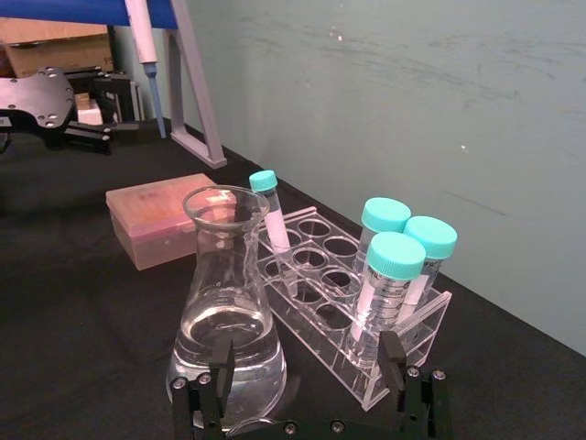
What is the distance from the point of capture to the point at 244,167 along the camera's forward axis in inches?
23.97

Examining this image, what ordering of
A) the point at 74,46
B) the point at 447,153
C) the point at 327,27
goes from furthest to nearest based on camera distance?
the point at 74,46 > the point at 327,27 > the point at 447,153

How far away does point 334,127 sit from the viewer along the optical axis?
2.639 feet

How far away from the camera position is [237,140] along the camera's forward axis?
1139 mm

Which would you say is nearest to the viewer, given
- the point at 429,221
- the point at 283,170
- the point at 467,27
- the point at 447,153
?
the point at 429,221

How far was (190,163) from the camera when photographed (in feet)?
1.970

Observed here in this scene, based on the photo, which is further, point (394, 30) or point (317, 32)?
point (317, 32)

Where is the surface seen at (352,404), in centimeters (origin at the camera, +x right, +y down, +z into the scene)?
(4.4, 13.3, 26.0)

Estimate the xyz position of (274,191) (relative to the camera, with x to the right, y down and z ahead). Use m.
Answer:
(-0.014, -0.024, 0.297)

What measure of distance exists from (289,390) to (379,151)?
0.566 meters

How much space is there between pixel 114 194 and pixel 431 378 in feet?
1.176

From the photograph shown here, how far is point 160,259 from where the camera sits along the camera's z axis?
0.374 m

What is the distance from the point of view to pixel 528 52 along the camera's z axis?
49.1 centimetres

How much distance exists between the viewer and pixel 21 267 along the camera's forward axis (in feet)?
1.152

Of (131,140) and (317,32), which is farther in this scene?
(317,32)

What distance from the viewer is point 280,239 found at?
309 millimetres

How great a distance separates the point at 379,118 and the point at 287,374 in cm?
56.5

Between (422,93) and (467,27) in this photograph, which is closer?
(467,27)

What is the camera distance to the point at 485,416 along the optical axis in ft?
0.854

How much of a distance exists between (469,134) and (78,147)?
0.554m

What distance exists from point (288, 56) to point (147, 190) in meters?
0.593

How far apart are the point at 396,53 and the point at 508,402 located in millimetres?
575

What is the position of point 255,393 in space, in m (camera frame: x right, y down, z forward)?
(-0.024, 0.112, 0.232)
